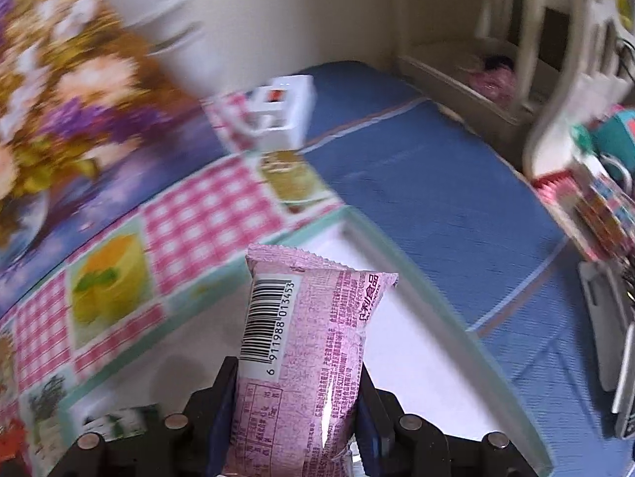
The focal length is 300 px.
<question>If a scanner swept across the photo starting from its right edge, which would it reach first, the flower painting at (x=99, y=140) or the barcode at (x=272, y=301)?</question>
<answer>the barcode</answer>
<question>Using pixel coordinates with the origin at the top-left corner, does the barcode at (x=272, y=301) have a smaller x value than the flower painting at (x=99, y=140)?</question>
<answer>no</answer>
